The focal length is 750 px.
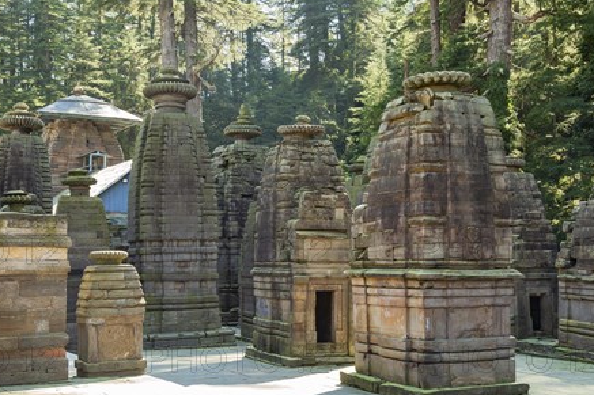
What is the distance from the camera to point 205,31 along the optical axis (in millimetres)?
32249

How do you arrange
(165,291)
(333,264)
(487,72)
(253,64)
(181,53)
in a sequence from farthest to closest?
(253,64)
(181,53)
(487,72)
(165,291)
(333,264)

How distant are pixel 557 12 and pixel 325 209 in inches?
655

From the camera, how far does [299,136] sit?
16.2m

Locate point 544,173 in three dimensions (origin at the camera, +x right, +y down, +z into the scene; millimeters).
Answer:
(8469, -843, 26030)

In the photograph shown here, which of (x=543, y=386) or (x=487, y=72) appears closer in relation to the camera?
(x=543, y=386)

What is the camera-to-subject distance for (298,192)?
15249mm

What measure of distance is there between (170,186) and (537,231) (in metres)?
8.83

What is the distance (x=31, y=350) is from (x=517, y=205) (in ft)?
39.2

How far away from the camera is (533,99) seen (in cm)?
2731

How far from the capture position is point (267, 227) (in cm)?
1580

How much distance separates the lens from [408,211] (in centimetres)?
1048

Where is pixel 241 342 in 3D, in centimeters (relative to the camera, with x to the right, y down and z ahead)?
(-144, 374, 1947)

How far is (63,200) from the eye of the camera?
18.2 metres

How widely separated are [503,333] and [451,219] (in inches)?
71.5

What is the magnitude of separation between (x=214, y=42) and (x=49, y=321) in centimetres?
2329

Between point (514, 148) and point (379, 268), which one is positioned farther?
point (514, 148)

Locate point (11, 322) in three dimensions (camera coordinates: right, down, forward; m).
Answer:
(-3.94, 1.72, 10.35)

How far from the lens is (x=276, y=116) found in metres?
47.6

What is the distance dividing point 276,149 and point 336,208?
2.09 meters

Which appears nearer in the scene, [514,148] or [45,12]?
[514,148]

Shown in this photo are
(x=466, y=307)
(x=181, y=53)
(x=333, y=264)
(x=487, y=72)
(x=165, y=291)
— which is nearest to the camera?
(x=466, y=307)

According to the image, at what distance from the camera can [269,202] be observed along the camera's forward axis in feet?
52.2
